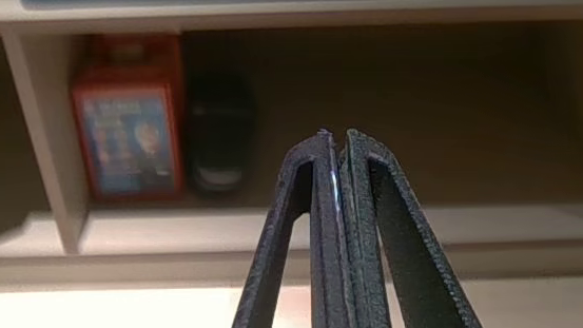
What's the distance to pixel (445, 215) from the camera position? Round it. Tell me briefly.
The distance from the camera to pixel (445, 215) is 0.99 meters.
pixel (208, 240) further from lens than pixel (494, 33)
Reply YES or NO.
NO.
how far away is pixel (113, 122) from the camera in this shot
Round it. Tell me briefly.
From the lens, pixel (113, 122) is about 0.95 meters away.
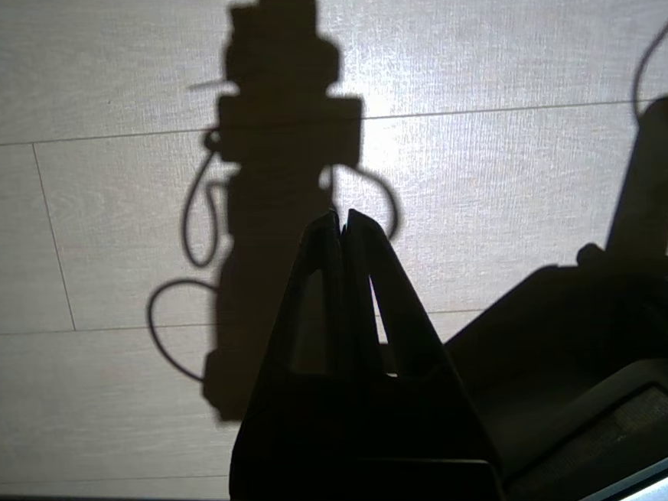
What's the distance to pixel (239, 350) from the camera position? Round it. Tell me briefly.
The distance from the camera to pixel (239, 350) is 0.53 meters.
pixel (229, 92) further from lens than pixel (653, 249)
Reply YES or NO.
NO.
how far away is pixel (56, 206) from the camera in this shot
Round it. Tell me briefly.
From the lens, pixel (56, 206) is about 0.47 meters away.
